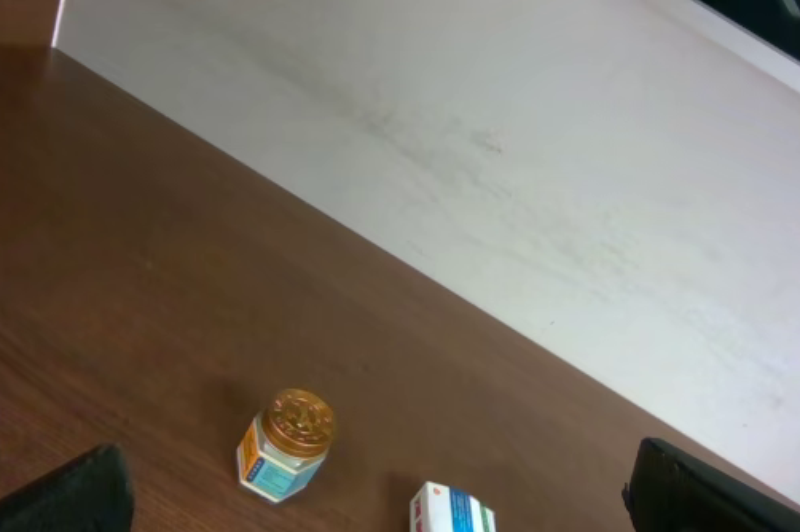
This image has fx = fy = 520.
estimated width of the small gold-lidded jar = 4.3 centimeters.
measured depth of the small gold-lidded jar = 27.3 centimeters.
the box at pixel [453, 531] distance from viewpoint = 29.7 centimeters.
